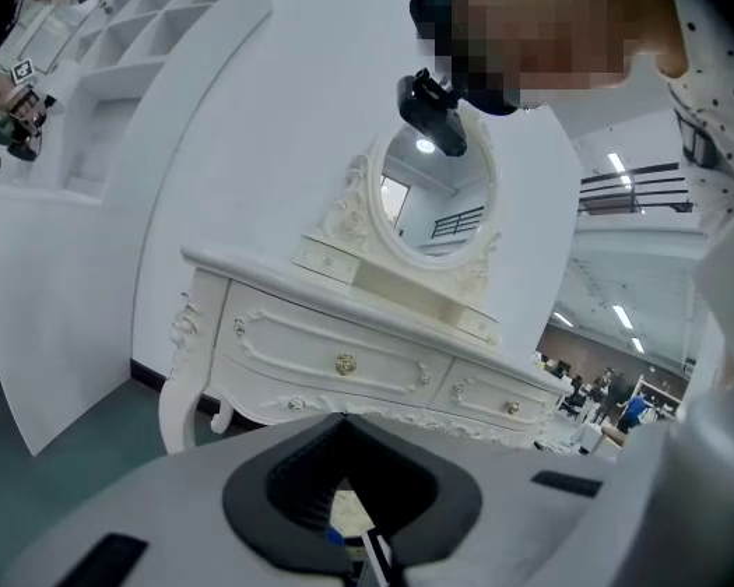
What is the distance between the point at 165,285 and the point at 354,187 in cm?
78.0

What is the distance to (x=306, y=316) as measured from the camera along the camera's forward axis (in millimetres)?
278

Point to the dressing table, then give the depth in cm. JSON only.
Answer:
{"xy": [358, 361], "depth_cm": 31.5}

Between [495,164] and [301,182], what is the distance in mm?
757

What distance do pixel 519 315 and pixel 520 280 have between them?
16.2cm

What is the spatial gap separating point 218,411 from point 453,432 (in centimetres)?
89.4

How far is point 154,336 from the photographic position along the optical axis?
0.608 m

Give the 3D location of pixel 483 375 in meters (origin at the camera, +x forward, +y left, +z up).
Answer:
(0.385, -0.236, -0.159)

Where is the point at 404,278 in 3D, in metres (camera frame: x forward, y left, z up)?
(0.622, -0.110, 0.043)

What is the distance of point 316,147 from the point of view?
0.646 metres

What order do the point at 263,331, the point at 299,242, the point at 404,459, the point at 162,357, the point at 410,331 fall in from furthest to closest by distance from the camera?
the point at 162,357
the point at 299,242
the point at 410,331
the point at 263,331
the point at 404,459

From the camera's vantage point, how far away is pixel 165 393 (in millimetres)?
251

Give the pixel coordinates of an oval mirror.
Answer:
(436, 200)

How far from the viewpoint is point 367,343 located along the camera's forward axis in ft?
1.030

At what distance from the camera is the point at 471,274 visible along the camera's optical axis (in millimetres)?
789

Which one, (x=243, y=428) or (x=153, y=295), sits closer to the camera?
(x=153, y=295)

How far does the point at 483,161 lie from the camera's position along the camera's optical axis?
0.769 m

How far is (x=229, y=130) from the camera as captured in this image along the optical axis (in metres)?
0.575

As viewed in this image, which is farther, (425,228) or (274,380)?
(425,228)
